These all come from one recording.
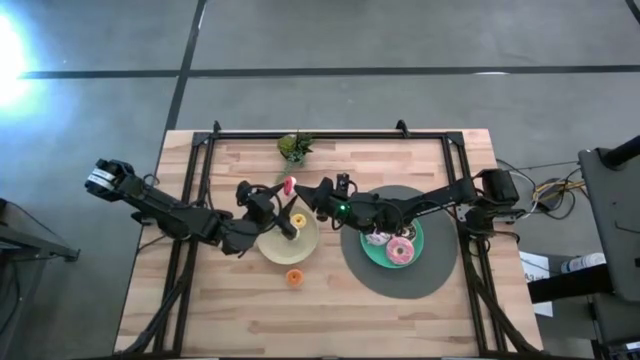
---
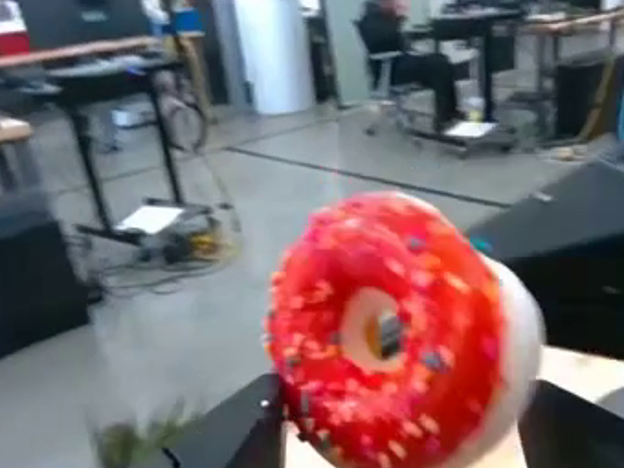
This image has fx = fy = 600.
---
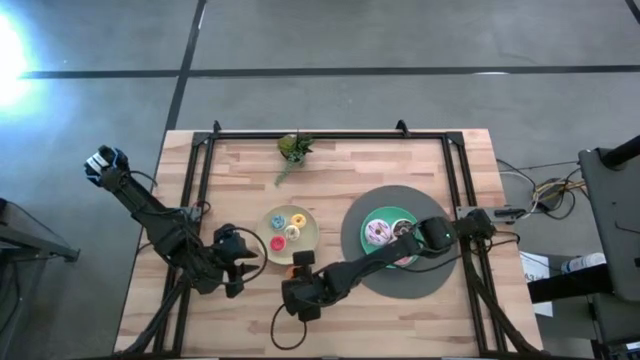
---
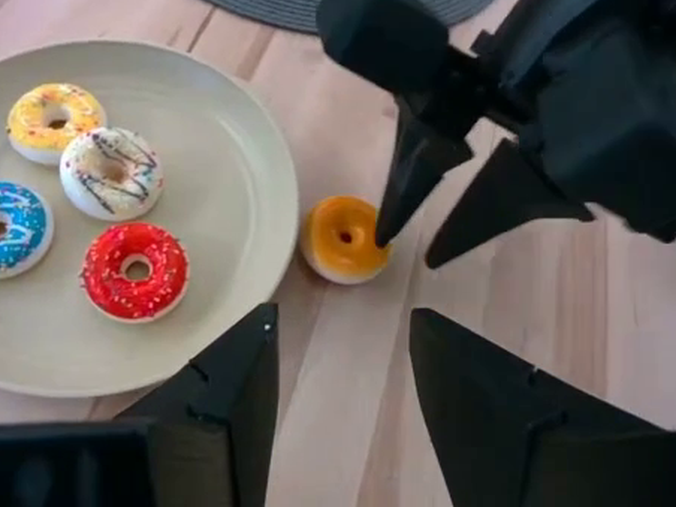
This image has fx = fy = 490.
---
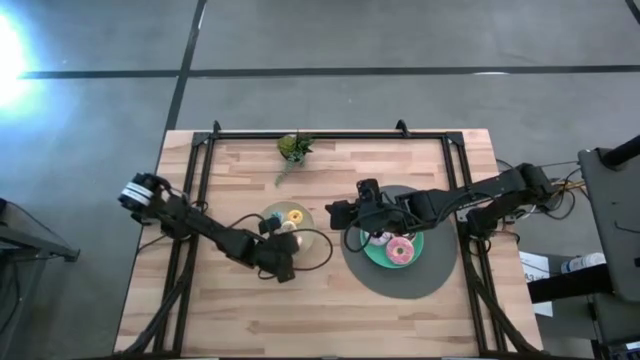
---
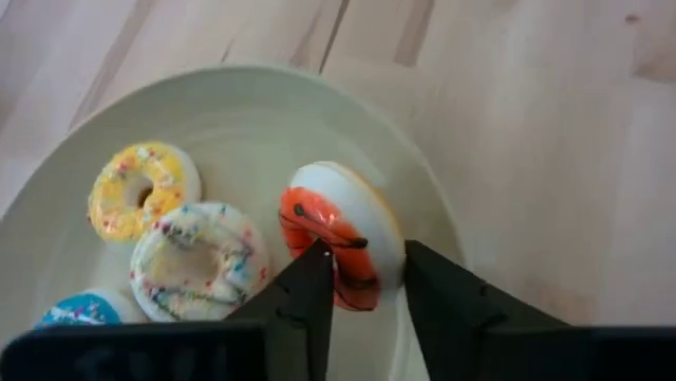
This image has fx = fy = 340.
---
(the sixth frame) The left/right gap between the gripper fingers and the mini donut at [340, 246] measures 10 mm left.
